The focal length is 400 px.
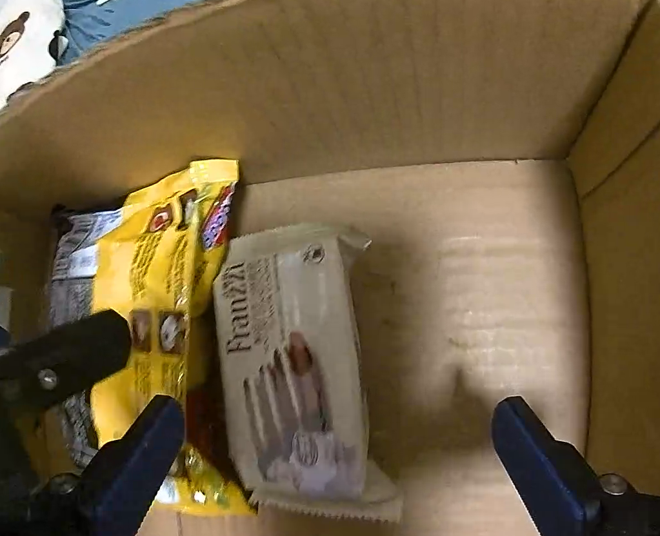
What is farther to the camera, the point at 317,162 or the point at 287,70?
the point at 317,162

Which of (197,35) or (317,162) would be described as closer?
(197,35)

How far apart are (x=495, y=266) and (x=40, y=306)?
28.2 centimetres

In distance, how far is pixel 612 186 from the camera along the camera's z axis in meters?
0.11

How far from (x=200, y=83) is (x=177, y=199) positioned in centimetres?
6.3

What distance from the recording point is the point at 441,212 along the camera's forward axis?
15.9 centimetres

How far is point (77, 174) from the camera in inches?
6.58

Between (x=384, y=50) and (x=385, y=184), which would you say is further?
(x=385, y=184)

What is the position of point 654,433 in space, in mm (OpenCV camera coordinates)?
(95, 47, 79)

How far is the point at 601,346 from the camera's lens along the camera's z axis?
119mm

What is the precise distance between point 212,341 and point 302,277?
0.06m

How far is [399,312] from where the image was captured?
0.15 metres

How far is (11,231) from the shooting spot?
20.4cm

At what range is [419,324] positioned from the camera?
0.15 metres

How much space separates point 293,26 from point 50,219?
0.21 m

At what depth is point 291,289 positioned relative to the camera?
0.14 metres

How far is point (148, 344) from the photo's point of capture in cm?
14.9

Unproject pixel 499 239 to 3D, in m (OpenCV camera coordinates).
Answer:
(0.068, -0.012, 0.150)

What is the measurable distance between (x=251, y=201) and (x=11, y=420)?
0.14 meters

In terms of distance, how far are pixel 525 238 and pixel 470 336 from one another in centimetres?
4.6

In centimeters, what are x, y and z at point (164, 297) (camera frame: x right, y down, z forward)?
(-6.7, 1.1, 15.1)
